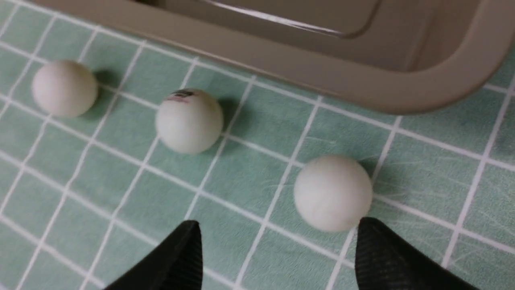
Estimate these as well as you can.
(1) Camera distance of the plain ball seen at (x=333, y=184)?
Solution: About 7.0 inches.
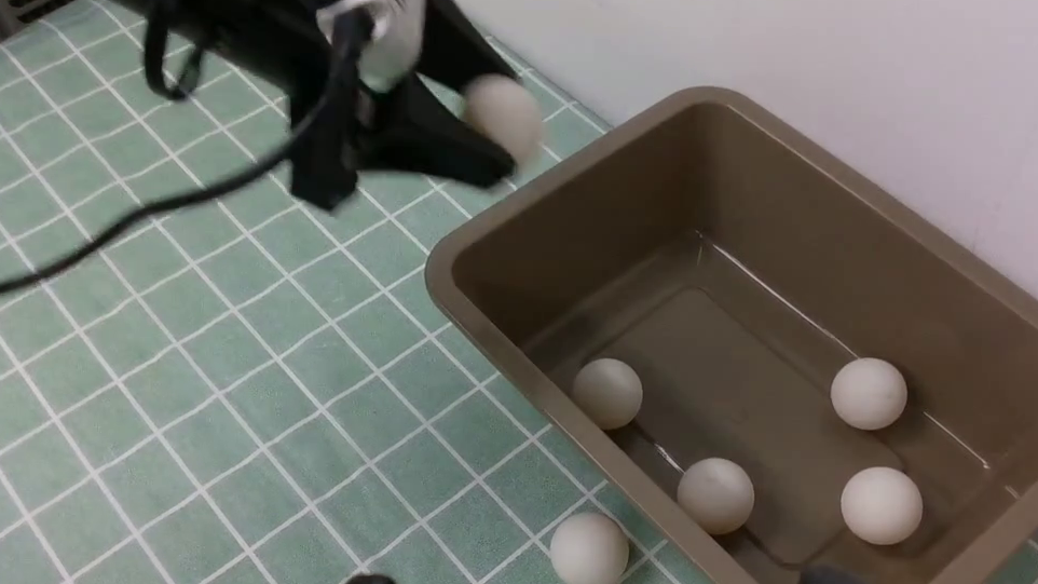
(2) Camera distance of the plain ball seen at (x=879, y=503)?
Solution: About 19.5 inches.
